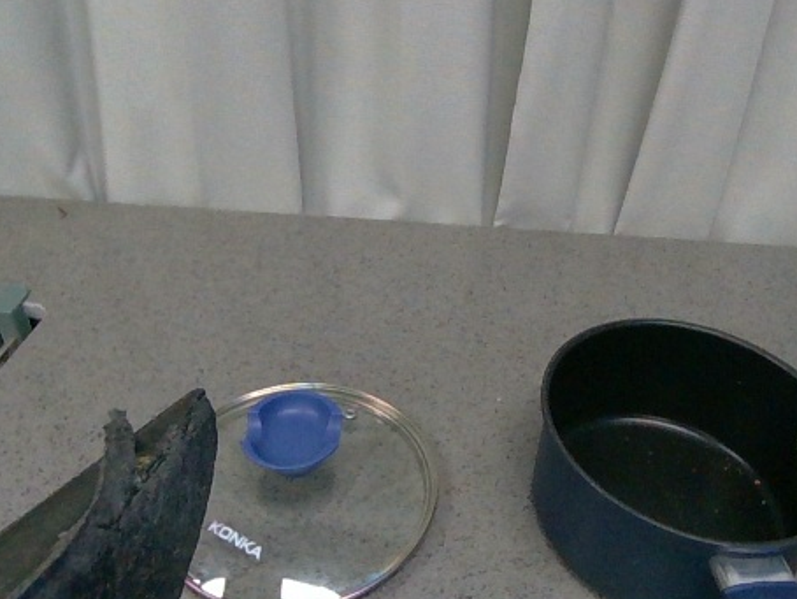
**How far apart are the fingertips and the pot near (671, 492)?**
14.9 in

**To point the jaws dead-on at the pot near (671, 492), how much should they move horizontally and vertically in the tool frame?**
right: 5.4 in; down: 10.4 in

